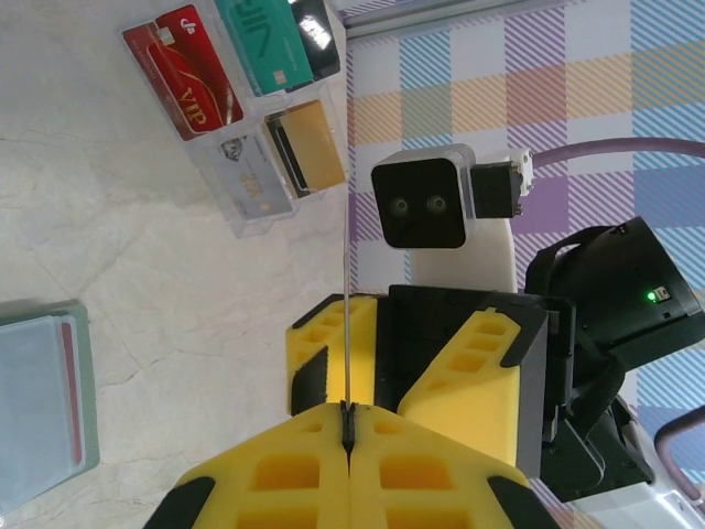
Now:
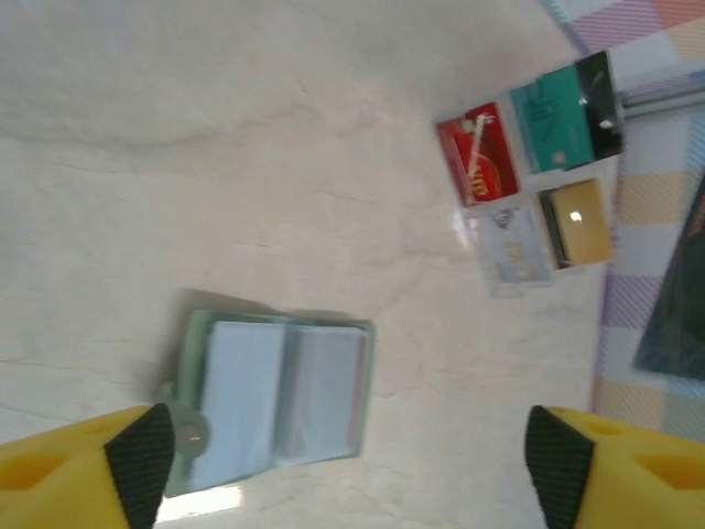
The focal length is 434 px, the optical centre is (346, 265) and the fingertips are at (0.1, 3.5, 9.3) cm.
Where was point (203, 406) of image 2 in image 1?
out of view
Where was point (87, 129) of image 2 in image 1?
out of view
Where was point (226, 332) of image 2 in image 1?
out of view
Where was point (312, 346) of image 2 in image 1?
out of view
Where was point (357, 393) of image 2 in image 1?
[73, 395]
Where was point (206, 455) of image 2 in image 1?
out of view
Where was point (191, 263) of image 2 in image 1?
out of view
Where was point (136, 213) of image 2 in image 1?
out of view
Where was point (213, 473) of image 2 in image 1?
out of view
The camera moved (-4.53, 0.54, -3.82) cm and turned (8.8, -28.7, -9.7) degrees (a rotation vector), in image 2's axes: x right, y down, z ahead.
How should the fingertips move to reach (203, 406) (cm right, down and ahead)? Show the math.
In image 1: out of view, so can't triangulate
Estimated depth: about 24.2 cm
Right of the camera = (x - centre x) * depth / focal length = (203 - 346) * 24.2 / 434 = -8.0 cm
Down from the camera = (y - centre y) * depth / focal length = (406 - 265) * 24.2 / 434 = 7.9 cm
Offset = (right, down, depth) - fingertips = (-8.0, 7.9, 24.2) - (0.1, 3.5, 9.3) = (-8.1, 4.4, 14.9) cm
Between the fingers? no
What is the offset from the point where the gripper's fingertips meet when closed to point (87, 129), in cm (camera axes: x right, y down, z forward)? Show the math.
In image 1: out of view, so can't triangulate
Estimated depth: about 22.0 cm
Right of the camera: about -13.3 cm
Down from the camera: about -7.0 cm
Offset = (right, down, depth) - fingertips = (-13.3, -7.0, 22.0) - (0.1, 3.5, 9.3) = (-13.4, -10.5, 12.7) cm
Between the fingers? no
